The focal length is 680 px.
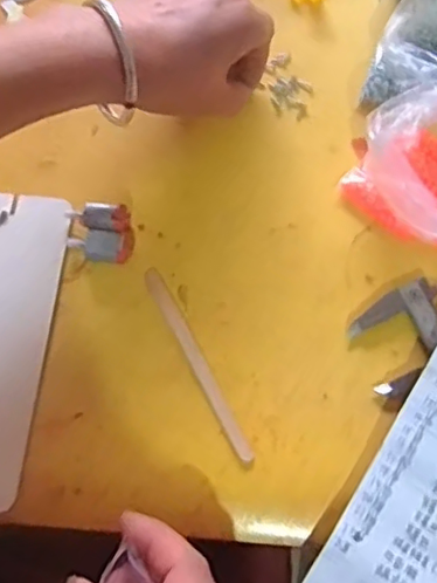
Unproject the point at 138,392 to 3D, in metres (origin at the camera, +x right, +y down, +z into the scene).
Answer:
(-0.045, 0.055, 0.397)

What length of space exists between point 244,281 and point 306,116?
122mm

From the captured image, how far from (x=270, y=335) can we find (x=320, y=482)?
0.276 feet

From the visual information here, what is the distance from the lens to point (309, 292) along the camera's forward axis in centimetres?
41.5

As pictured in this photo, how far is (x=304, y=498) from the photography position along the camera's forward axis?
0.383 metres

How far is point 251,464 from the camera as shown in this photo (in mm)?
386

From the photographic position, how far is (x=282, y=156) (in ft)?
1.433

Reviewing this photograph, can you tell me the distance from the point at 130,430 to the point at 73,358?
5.2 cm

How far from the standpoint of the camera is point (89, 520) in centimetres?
38.8

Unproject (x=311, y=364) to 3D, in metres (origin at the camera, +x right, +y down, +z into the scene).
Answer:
(0.054, 0.041, 0.401)

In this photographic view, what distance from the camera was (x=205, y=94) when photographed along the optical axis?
377 mm

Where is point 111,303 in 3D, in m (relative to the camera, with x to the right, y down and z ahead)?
(-0.063, 0.006, 0.410)

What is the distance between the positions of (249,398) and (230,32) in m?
0.204

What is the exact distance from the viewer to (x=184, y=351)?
0.402m

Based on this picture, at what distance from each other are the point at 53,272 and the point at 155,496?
14.0cm

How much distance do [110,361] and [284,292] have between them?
0.360 ft

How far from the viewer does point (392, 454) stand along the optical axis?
37.5cm

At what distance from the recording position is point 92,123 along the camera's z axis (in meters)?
0.443
